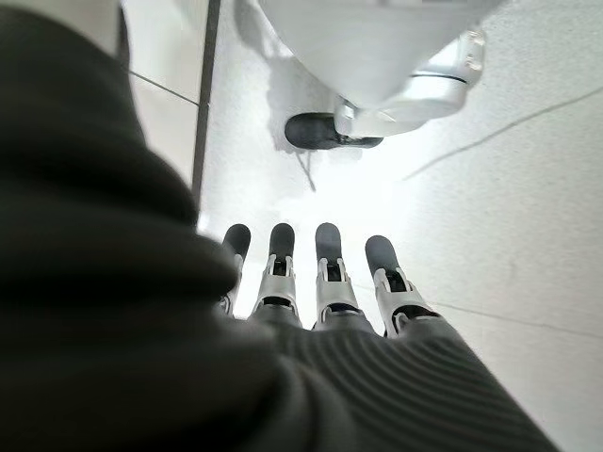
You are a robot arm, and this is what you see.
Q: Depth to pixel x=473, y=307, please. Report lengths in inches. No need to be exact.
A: It's roughly 22 inches from the lens.
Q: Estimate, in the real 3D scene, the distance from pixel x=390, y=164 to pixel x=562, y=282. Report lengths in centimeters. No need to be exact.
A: Roughly 38 centimeters.
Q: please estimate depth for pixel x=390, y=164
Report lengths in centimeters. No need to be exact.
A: Pixel x=390, y=164 sits about 54 centimeters away.
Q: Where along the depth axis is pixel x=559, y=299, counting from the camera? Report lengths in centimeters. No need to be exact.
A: The camera is 52 centimeters from pixel x=559, y=299.
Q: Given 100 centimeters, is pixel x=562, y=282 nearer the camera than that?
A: Yes.
